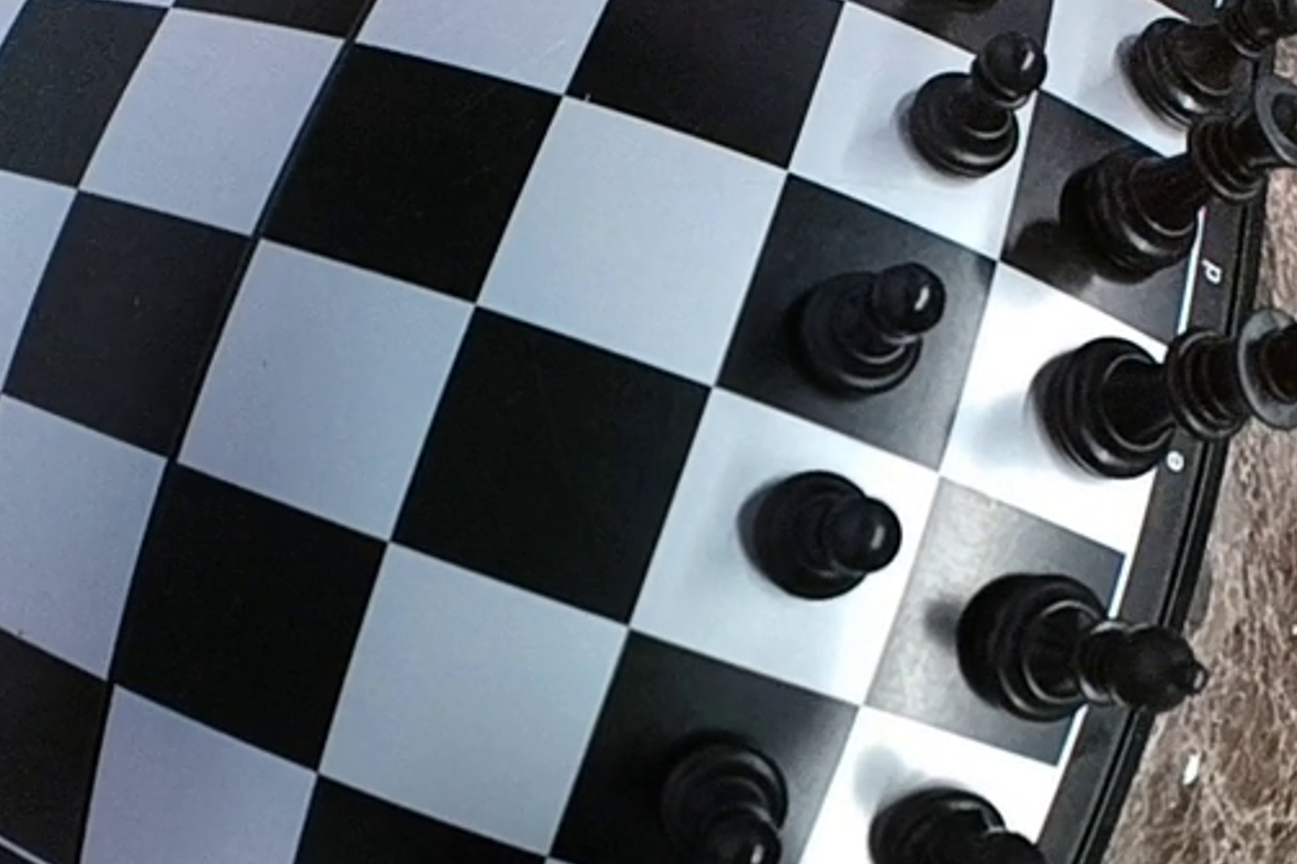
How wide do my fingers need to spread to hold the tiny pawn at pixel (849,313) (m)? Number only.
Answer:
0.015
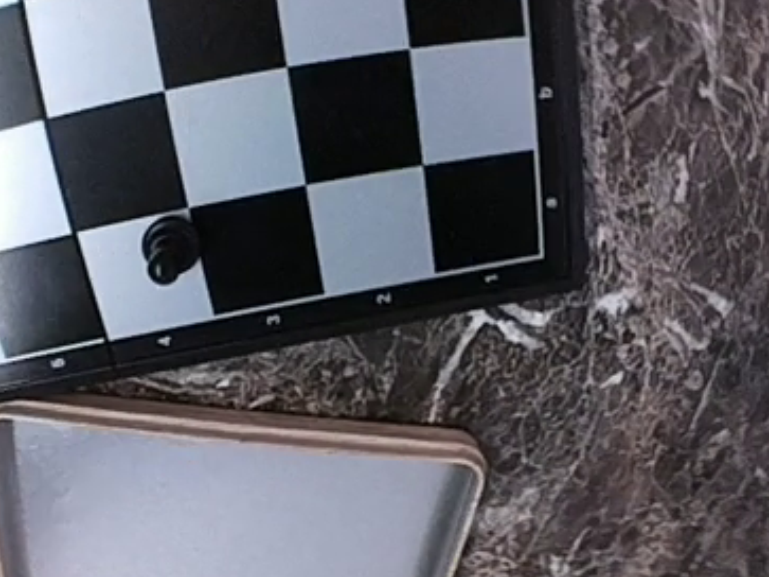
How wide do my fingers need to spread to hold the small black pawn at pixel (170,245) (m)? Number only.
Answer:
0.015
